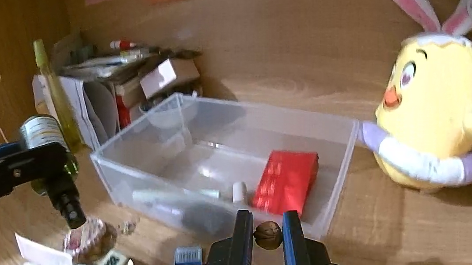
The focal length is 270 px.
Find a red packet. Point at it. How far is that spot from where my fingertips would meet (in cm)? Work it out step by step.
Where the fingertips would meet: at (266, 227), depth ≈ 12.9 cm
Red packet: at (289, 175), depth ≈ 29.6 cm
Ahead = object depth - fingertip depth = 29.6 - 12.9 = 16.7 cm
Right of the fingertips ≈ 2.7 cm
Down from the fingertips ≈ -1.2 cm
Straight-line distance = √(ahead² + right² + down²) = √(16.7² + 2.7² + (-1.2)²) = 17.0 cm
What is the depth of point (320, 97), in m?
0.41
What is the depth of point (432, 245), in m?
0.23
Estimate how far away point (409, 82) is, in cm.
24.0
